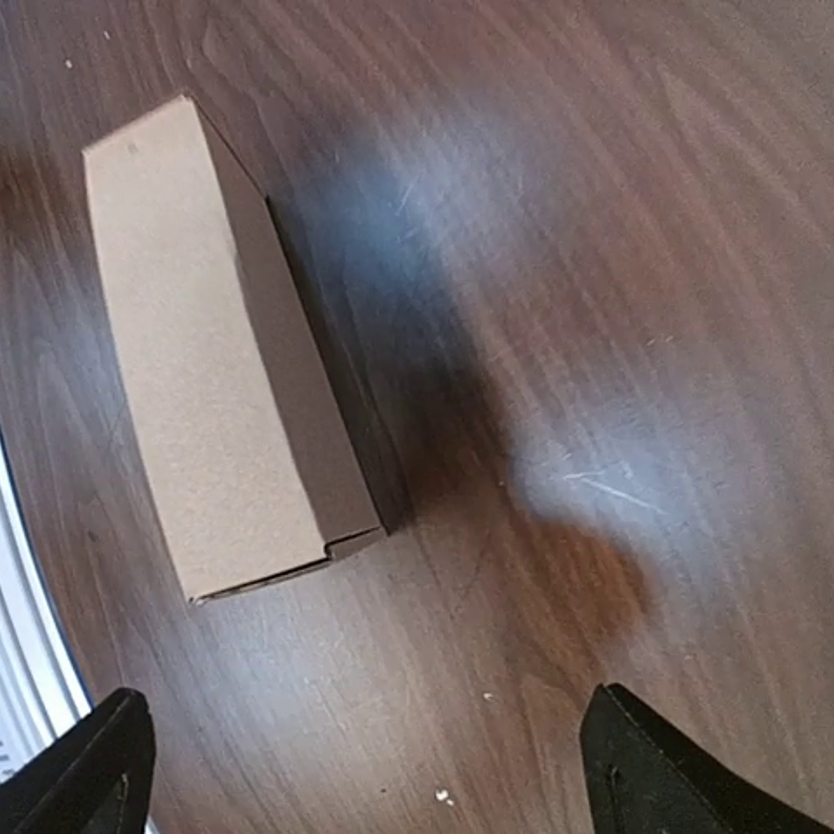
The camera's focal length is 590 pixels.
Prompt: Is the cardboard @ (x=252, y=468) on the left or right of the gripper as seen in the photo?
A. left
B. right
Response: A

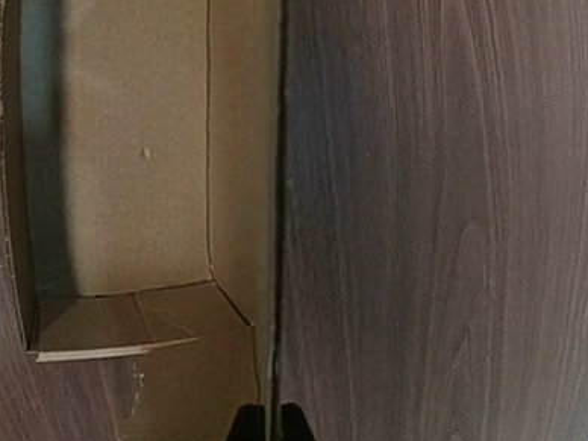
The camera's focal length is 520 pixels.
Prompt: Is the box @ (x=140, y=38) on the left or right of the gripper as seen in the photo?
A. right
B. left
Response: B

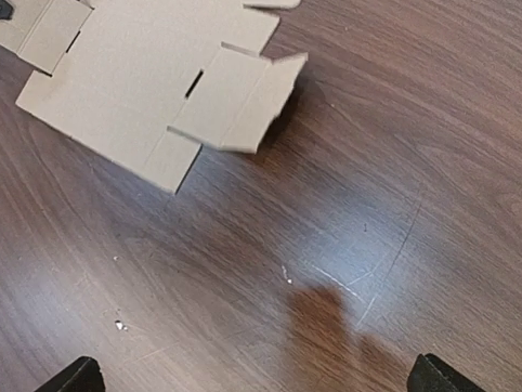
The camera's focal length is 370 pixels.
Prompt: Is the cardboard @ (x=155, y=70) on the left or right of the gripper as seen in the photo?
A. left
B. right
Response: A

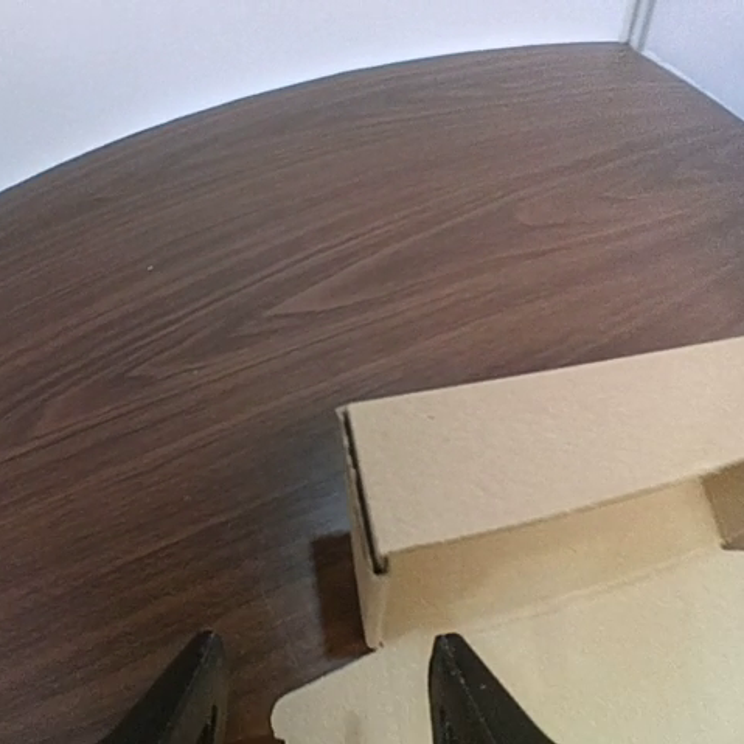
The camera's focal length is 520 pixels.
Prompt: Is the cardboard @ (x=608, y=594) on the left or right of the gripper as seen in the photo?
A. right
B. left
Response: A

